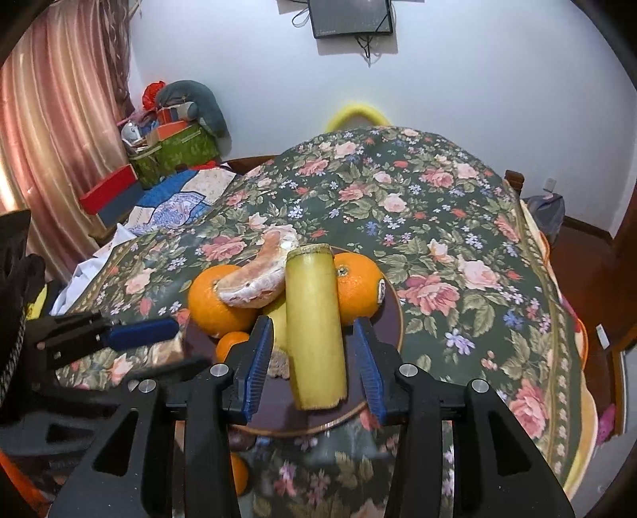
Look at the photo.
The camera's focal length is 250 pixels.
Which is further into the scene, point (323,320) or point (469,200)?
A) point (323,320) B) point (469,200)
B
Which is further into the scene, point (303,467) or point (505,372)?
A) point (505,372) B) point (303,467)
A
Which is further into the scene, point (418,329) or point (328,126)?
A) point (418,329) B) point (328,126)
B
